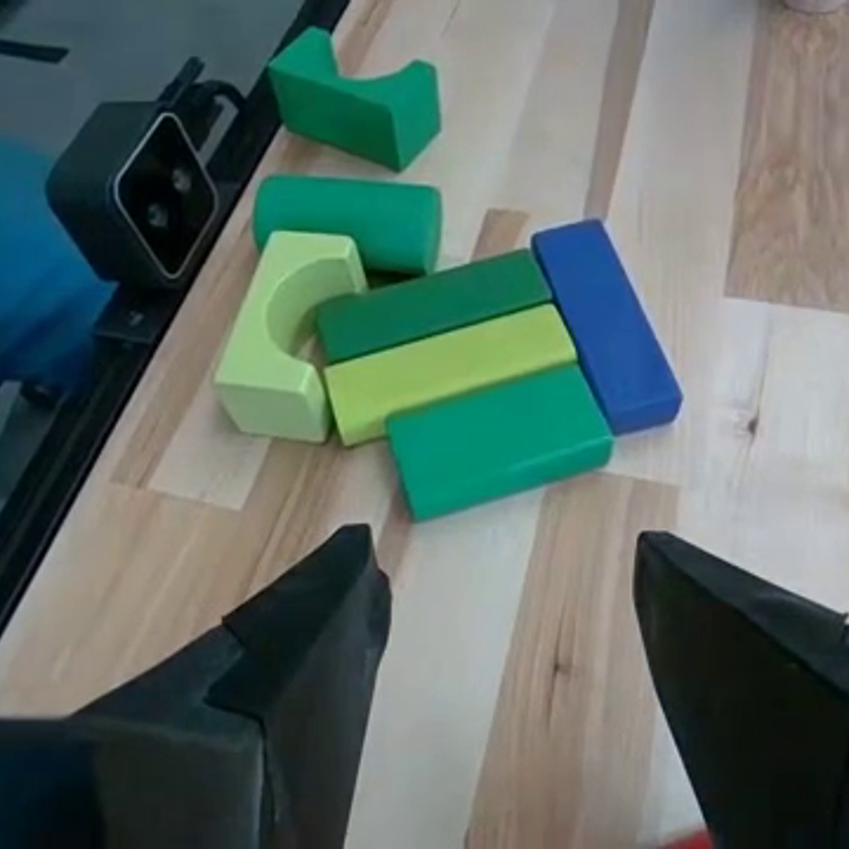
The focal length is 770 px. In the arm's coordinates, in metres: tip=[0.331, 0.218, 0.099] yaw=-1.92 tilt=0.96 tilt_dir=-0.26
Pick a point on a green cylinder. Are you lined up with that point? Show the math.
Green cylinder: at (385, 213)
Spot straight below the gripper: (531, 726)
Gap right in the picture ≈ -0.037 m
Gap up in the picture ≈ 0.156 m
Picture right, in the arm's axes = (cos(yaw), sin(yaw)) = (cos(-1.92), sin(-1.92)) = (-0.342, -0.940)
Picture up, in the arm's axes = (-sin(yaw), cos(yaw)) = (0.940, -0.342)
Move = gap right × picture right + gap up × picture up = -0.037 × (-0.342, -0.940) + 0.156 × (0.940, -0.342) = (0.159, -0.019) m
Target = tip + move = (0.331, 0.218) + (0.159, -0.019) = (0.490, 0.199) m
Length of the move = √(0.159² + (-0.019)²) = 0.160 m
Lined up (within 0.02 m)? 0.160 ≥ 0.02, so no
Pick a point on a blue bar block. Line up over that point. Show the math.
Blue bar block: at (626, 366)
Spot straight below the gripper: (531, 726)
Gap right in the picture ≈ 0.035 m
Gap up in the picture ≈ 0.098 m
Picture right, in the arm's axes = (cos(yaw), sin(yaw)) = (cos(-1.92), sin(-1.92)) = (-0.342, -0.940)
Picture up, in the arm's axes = (-sin(yaw), cos(yaw)) = (0.940, -0.342)
Move = gap right × picture right + gap up × picture up = 0.035 × (-0.342, -0.940) + 0.098 × (0.940, -0.342) = (0.080, -0.066) m
Target = tip + move = (0.331, 0.218) + (0.080, -0.066) = (0.411, 0.152) m
Length of the move = √(0.080² + (-0.066)²) = 0.104 m
Lined up before moving (within 0.02 m)? 0.104 ≥ 0.02, so no
